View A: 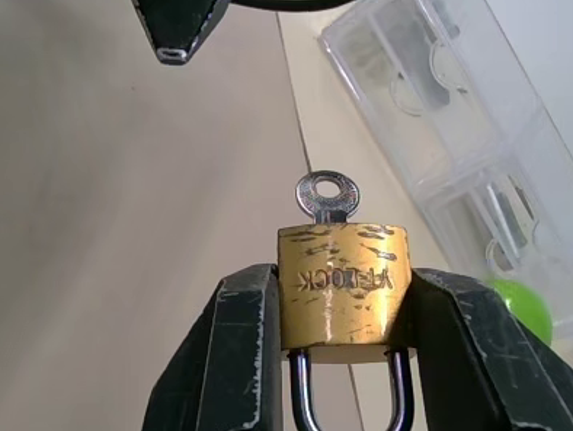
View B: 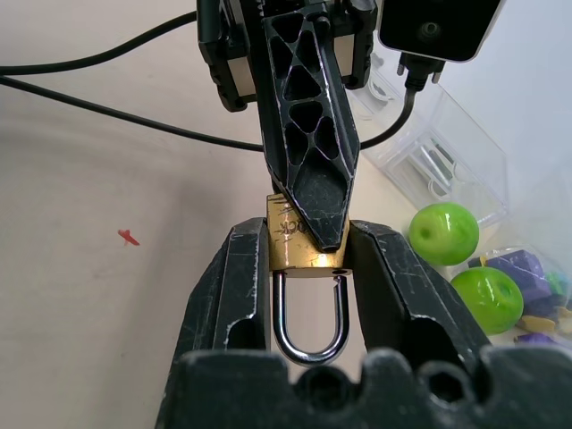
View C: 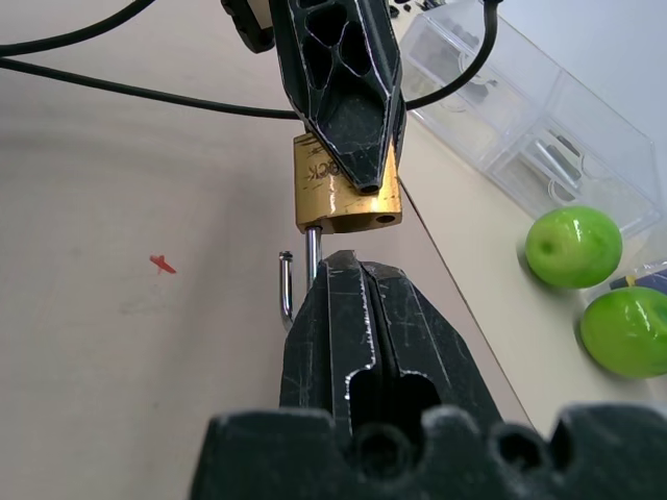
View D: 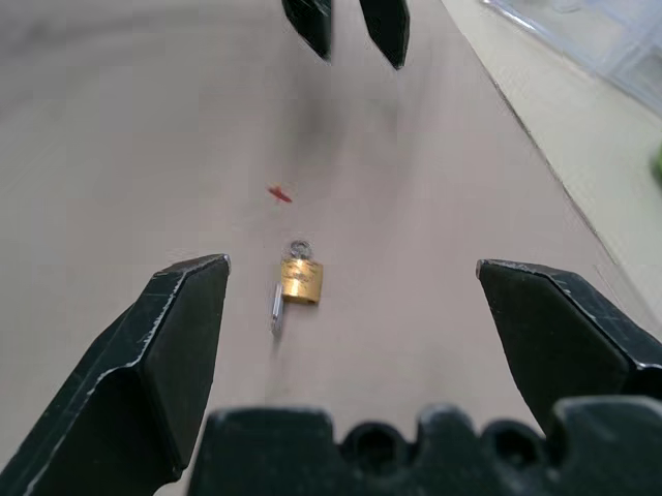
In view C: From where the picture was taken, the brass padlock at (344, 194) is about 10.4 centimetres away.
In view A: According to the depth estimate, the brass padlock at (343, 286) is 9.6 centimetres from the camera.
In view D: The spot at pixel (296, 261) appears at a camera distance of 22.7 centimetres.
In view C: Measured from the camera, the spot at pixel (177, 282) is 22.1 centimetres away.
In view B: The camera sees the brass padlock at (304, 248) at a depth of 9.6 centimetres.
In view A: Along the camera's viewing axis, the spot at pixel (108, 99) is 28.3 centimetres out.
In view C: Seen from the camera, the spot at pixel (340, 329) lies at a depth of 6.6 centimetres.
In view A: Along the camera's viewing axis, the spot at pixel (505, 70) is 54.9 centimetres out.
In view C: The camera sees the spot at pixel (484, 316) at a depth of 33.1 centimetres.
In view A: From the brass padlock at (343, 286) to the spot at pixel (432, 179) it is 37.3 centimetres.
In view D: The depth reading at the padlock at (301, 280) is 22.2 centimetres.
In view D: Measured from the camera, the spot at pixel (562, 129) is 35.1 centimetres away.
